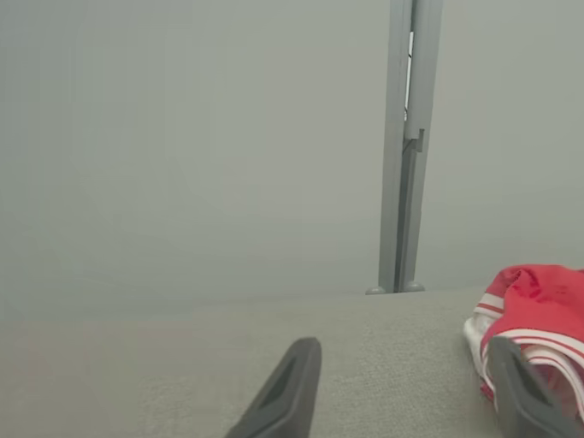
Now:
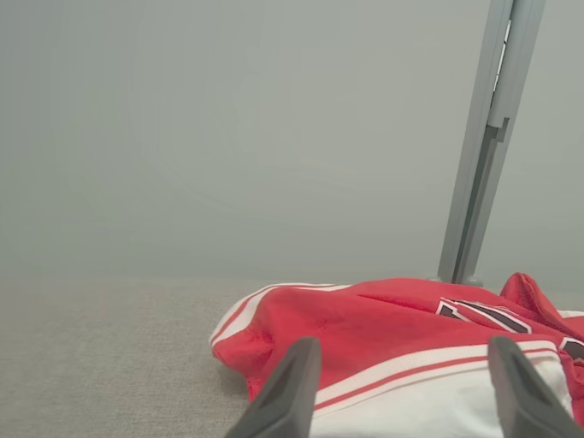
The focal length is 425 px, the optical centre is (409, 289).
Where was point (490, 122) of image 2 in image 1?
[407, 136]
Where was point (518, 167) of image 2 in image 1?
[441, 174]
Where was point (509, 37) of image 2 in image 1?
[413, 50]
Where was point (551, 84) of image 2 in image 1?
[459, 93]
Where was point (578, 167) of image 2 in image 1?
[498, 168]
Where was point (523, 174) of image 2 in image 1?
[447, 181]
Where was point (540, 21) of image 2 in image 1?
[440, 36]
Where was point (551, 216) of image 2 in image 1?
[480, 218]
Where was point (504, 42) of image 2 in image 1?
[408, 58]
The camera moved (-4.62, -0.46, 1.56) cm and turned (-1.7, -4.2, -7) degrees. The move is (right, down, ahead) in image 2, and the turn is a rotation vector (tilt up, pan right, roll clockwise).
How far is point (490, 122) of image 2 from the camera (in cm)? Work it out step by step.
Same point in image 1: (407, 136)
Lens distortion: small
Without the rotation = (407, 136) rotated by (1.7, 4.2, 7) degrees = (458, 124)
Disparity in x = 458 - 490 = -32 px
Pixels from centre = 458 - 409 = 49 px
Depth = (focal length * move right - pixels from centre * move ahead) / disparity = (425 * (-4.62) - 49 * 1.56) / (-32) = (-1963.5 - 76.44) / (-32) = -2039.94 / (-32) = 63.7 cm
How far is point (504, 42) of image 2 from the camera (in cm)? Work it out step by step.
Same point in image 1: (408, 58)
Lens distortion: small
Without the rotation = (408, 58) rotated by (1.7, 4.2, 7) degrees = (469, 44)
Disparity in x = 469 - 504 = -35 px
Pixels from centre = 469 - 409 = 60 px
Depth = (focal length * move right - pixels from centre * move ahead) / disparity = (425 * (-4.62) - 60 * 1.56) / (-35) = (-1963.5 - 93.6) / (-35) = -2057.1 / (-35) = 58.8 cm
